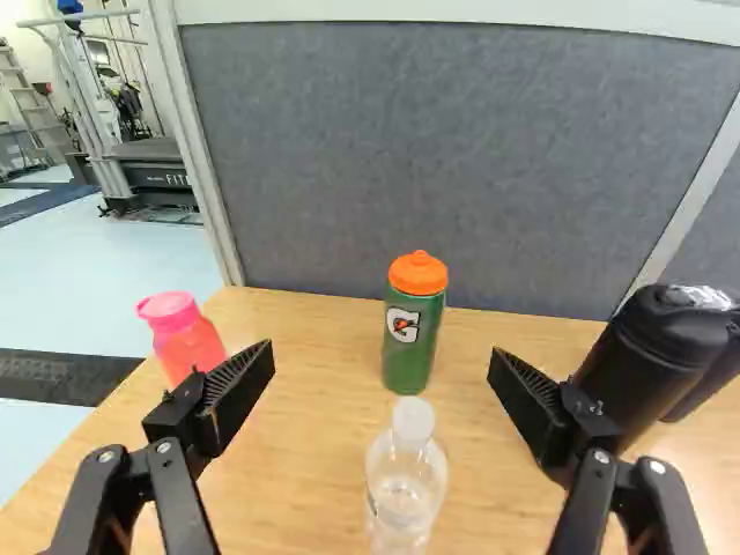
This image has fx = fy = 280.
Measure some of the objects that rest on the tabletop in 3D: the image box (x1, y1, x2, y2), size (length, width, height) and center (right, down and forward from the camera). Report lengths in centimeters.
green bottle: [383, 250, 449, 395]; [6.9, 4.6, 21.5]; [5.4, 8.1, 36.6] cm

